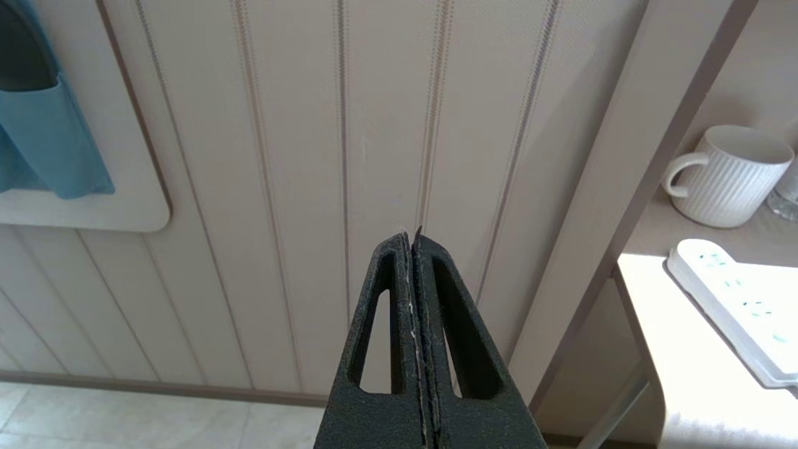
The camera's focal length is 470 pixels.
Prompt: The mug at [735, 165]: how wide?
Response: The breadth of the mug at [735, 165] is about 9.5 cm.

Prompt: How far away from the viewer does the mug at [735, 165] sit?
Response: The mug at [735, 165] is at a depth of 51.5 cm.

